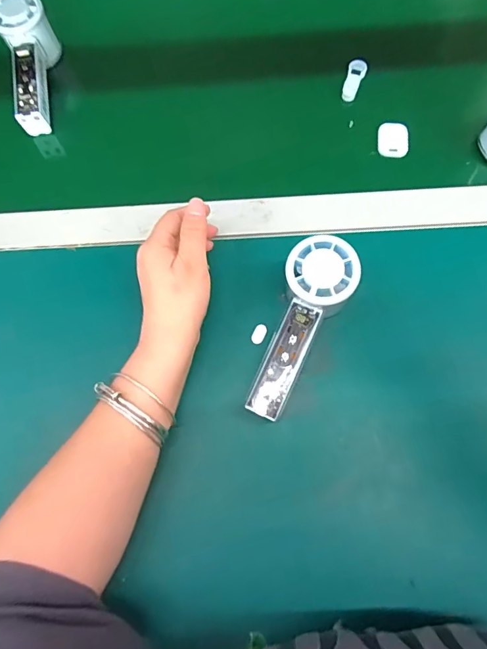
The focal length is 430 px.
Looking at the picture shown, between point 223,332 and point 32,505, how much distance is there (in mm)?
191

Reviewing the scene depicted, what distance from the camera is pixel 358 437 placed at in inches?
14.37

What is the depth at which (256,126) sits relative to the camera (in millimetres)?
570

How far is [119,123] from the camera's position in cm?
53.9

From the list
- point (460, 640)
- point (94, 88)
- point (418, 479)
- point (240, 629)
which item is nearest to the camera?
point (460, 640)

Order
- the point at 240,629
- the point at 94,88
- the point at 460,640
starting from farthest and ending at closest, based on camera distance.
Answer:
the point at 94,88 → the point at 240,629 → the point at 460,640

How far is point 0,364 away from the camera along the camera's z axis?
40.9cm

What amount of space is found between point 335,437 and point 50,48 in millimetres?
525

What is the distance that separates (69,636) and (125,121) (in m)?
0.531

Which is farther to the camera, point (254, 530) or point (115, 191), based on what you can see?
point (115, 191)

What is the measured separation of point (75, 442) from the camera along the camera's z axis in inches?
12.46

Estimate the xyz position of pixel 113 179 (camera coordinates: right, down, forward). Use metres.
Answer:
(-0.172, -0.192, 0.555)

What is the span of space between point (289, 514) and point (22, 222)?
0.370 metres

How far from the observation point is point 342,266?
0.335 metres

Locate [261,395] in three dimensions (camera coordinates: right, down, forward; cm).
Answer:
(1.4, 5.5, 33.3)

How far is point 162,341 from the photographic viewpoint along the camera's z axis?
1.055ft

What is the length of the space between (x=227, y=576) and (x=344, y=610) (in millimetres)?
89

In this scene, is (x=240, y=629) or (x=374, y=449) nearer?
(x=240, y=629)

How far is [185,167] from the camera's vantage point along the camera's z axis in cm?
58.4

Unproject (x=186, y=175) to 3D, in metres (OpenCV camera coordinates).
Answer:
(-0.079, -0.208, 0.588)

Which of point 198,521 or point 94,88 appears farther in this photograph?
point 94,88

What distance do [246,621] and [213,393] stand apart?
167mm

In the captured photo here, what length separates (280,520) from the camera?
351 millimetres
